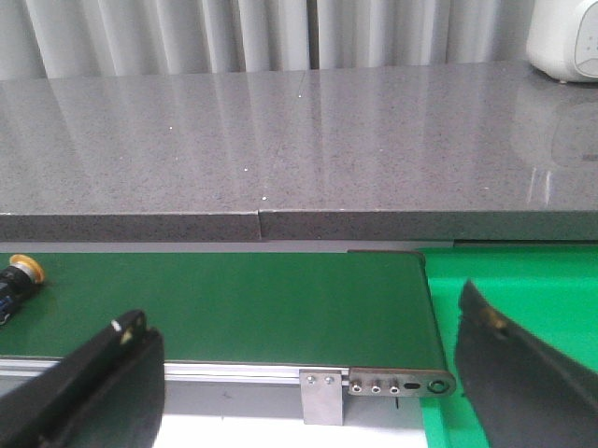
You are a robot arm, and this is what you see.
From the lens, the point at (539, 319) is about 485 millimetres away.
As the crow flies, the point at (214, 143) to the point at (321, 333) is 412 millimetres.
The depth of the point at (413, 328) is 397 millimetres.
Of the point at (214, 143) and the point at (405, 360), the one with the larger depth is the point at (214, 143).
